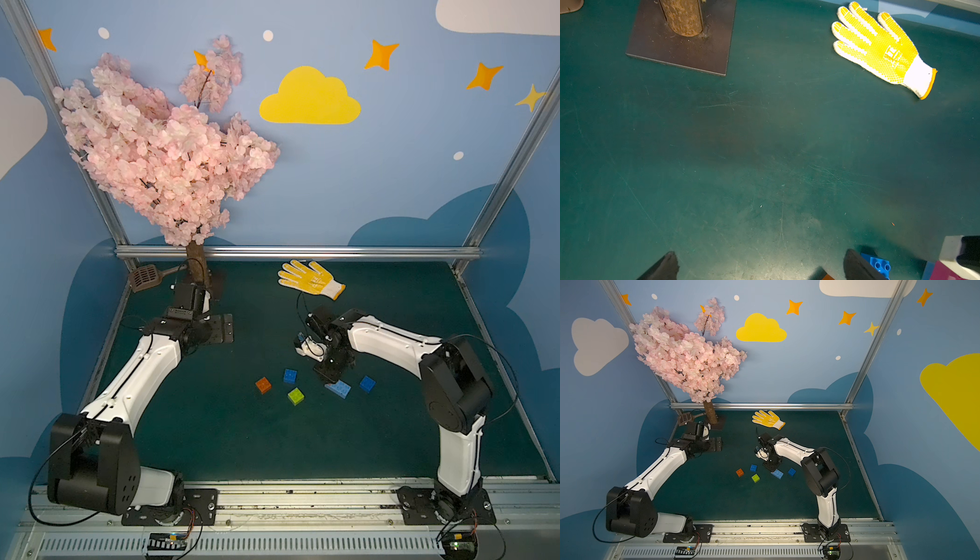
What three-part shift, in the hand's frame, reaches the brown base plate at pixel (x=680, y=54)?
Should be 5.0 inches to the left, 4.0 inches up and 9.3 inches forward.
